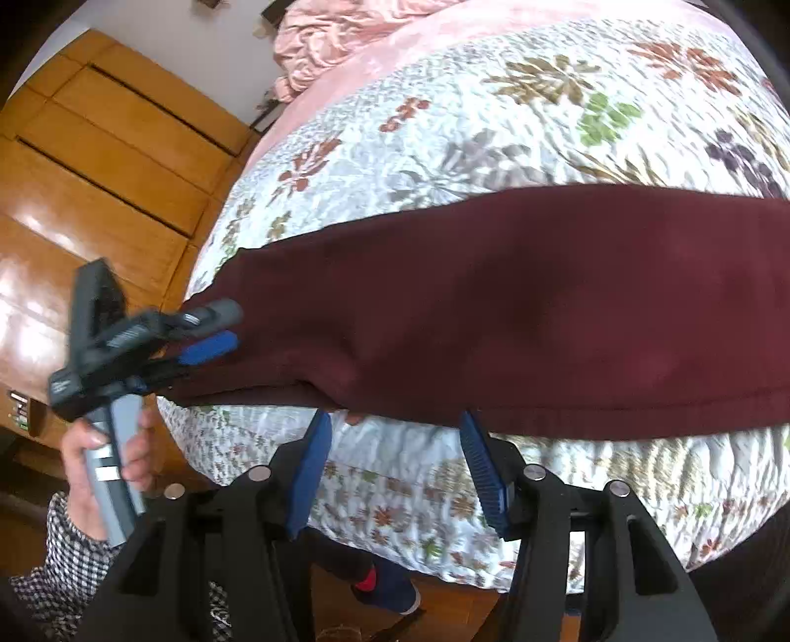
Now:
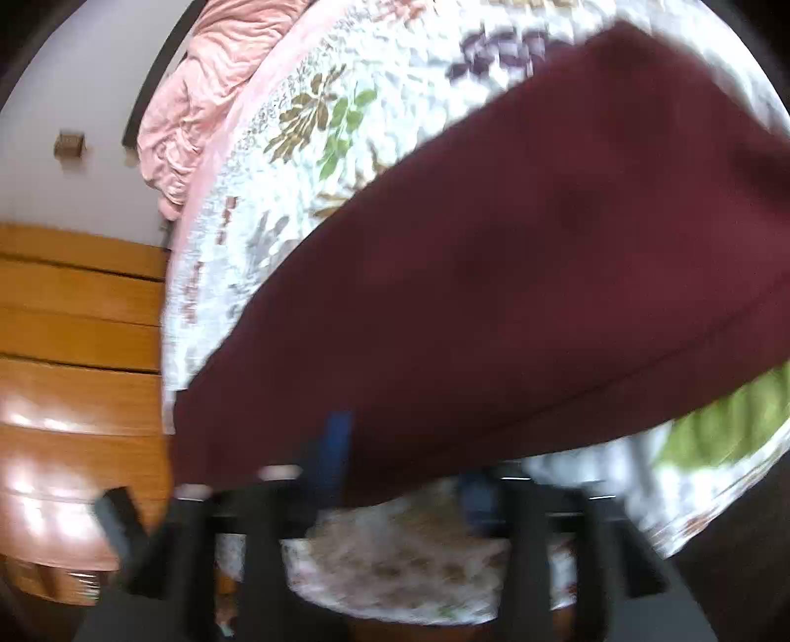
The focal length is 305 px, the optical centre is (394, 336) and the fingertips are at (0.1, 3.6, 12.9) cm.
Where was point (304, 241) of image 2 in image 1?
[575, 181]
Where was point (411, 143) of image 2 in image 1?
[679, 177]
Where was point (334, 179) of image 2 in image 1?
[600, 151]
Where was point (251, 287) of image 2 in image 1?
[452, 183]
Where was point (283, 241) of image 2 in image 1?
[521, 165]
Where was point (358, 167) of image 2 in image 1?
[630, 161]
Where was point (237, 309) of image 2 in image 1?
[415, 195]
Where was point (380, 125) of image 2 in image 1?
[649, 143]
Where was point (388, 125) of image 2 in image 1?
[658, 148]
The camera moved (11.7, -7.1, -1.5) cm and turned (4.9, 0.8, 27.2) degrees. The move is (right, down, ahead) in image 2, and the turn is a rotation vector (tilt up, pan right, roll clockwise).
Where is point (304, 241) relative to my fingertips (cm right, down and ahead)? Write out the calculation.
Same point in image 1: (575, 181)
Lens distortion: too large to triangulate
Depth ≈ 18.4 cm
Right of the camera ≈ -5.8 cm
Down from the camera ≈ -6.2 cm
From the fingertips = (right, down, depth) − fingertips = (-5.8, -6.2, 18.4) − (0.1, 3.6, 12.9) = (-5.9, -9.8, 5.5) cm
Between the fingers? no
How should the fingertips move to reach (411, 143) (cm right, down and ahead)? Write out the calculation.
Same point in image 1: (679, 177)
Lens distortion: too large to triangulate
Depth ≈ 14.7 cm
Right of the camera ≈ 0.9 cm
Down from the camera ≈ -10.9 cm
From the fingertips = (right, down, depth) − fingertips = (0.9, -10.9, 14.7) − (0.1, 3.6, 12.9) = (0.8, -14.5, 1.8) cm
Between the fingers? no
